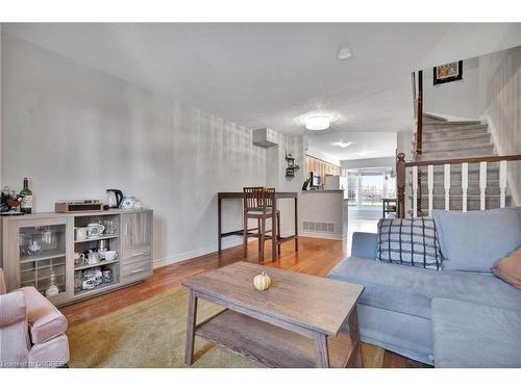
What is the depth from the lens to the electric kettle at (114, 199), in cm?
252.5
